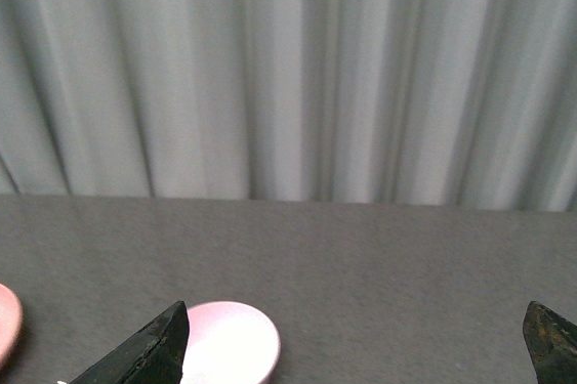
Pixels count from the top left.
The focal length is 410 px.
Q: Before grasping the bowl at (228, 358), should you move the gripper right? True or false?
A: False
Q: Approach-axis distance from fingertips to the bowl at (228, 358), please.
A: 8.7 in
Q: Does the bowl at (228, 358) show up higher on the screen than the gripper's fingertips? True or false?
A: False
